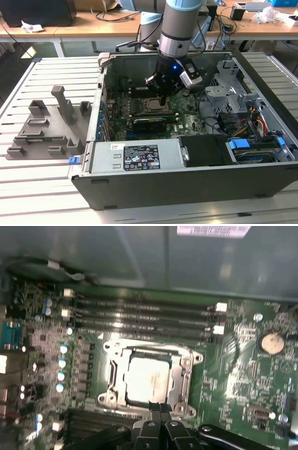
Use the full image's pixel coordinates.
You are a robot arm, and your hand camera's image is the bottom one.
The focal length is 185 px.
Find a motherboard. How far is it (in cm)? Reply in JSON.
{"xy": [232, 380], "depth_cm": 18.4}
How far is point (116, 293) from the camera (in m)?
0.195
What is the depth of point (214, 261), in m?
0.112
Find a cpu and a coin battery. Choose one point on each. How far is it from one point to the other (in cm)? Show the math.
Cpu: at (146, 380), depth ≈ 18.5 cm
Coin battery: at (272, 343), depth ≈ 17.4 cm
Offset in the image plane ≈ 12.5 cm
Depth offset = 18.5 - 17.4 = 1.1 cm
Distance = √(offset in the image plane² + depth offset²) = √(12.5² + 1.1²) = 12.5 cm
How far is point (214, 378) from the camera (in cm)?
18.6
